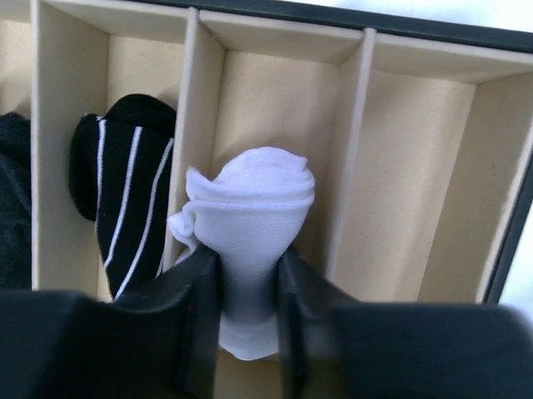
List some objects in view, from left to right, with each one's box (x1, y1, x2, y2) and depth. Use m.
- beige compartment box: [0, 0, 533, 398], 0.151 m
- dark gray sock: [0, 112, 32, 289], 0.130 m
- black striped sock: [69, 95, 176, 298], 0.130 m

